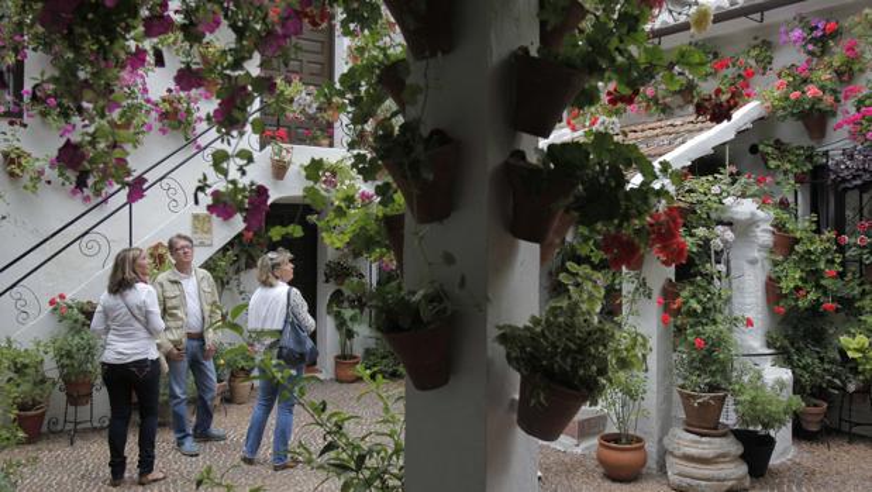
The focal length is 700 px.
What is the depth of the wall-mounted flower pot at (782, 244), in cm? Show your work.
Endpoints: (782, 232), (782, 256)
Physical span ~ 24.0 cm
Span in pixels = 256 - 232 = 24 px
Depth = focal length * physical span / span in pixels = 700 * 24.0 / 24 = 700.0 cm
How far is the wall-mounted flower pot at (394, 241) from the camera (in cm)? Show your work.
Endpoints: (400, 213), (400, 271)
Physical span ~ 13.8 cm
Span in pixels = 271 - 213 = 58 px
Depth = focal length * physical span / span in pixels = 700 * 13.8 / 58 = 166.6 cm
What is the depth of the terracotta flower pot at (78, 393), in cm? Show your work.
Endpoints: (63, 385), (94, 385)
Physical span ~ 28.6 cm
Span in pixels = 94 - 63 = 31 px
Depth = focal length * physical span / span in pixels = 700 * 28.6 / 31 = 645.8 cm
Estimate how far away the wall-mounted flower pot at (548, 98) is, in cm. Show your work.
Endpoints: (545, 57), (545, 138)
Physical span ~ 15.9 cm
Span in pixels = 138 - 57 = 81 px
Depth = focal length * physical span / span in pixels = 700 * 15.9 / 81 = 137.4 cm
